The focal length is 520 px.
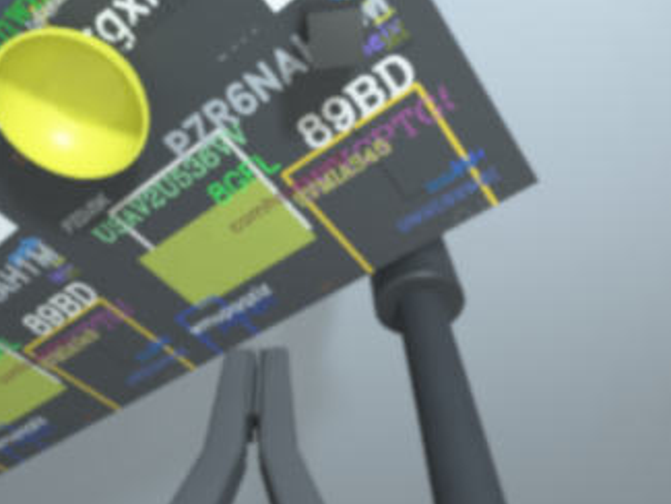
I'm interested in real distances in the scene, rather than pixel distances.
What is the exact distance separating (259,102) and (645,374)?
66.23 inches

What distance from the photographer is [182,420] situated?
173.3 centimetres

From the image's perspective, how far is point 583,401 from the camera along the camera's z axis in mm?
1753

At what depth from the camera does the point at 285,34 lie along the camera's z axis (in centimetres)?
37.4

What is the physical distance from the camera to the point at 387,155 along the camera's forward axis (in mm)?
443

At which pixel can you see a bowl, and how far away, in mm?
(69,102), 389 mm

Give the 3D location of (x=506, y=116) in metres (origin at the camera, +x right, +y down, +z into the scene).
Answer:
(0.354, -0.285, 1.111)

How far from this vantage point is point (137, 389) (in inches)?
24.55

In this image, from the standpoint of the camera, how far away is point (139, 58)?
377mm

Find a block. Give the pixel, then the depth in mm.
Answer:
(335,32), 340 mm

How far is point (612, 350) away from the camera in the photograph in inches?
62.99

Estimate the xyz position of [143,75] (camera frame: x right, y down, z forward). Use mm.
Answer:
(-150, -137, 385)

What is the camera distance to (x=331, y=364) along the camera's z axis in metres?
1.59
